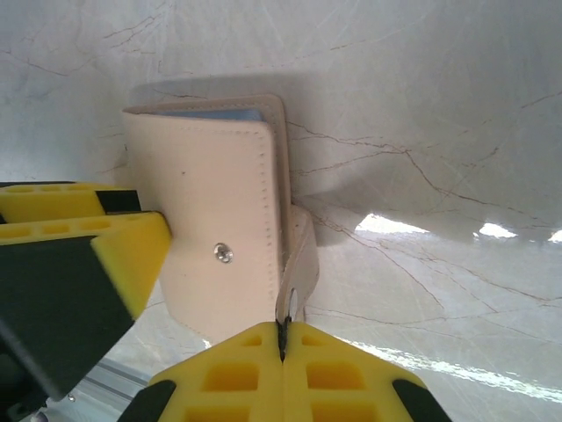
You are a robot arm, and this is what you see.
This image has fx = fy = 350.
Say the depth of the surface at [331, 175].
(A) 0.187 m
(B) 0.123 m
B
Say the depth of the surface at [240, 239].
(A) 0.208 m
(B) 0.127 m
B
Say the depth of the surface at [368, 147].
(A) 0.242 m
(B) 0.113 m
B
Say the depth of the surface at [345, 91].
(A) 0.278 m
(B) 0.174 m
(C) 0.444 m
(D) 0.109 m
D
